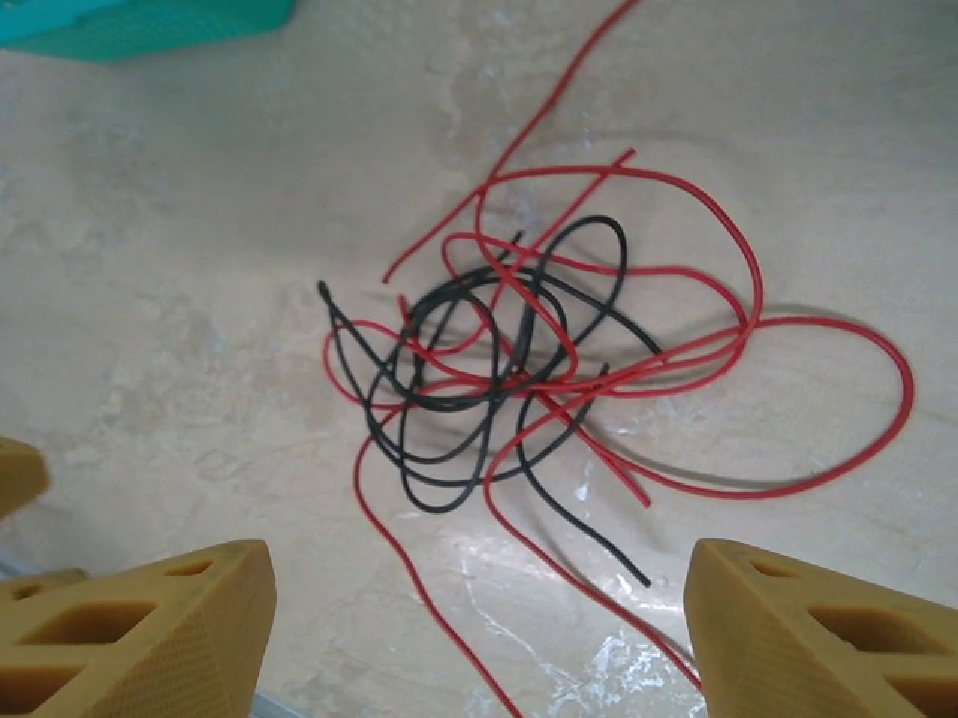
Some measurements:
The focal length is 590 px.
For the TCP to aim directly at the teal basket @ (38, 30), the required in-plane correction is 21.1 cm left and 8.5 cm up.
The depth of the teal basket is 27.7 cm.
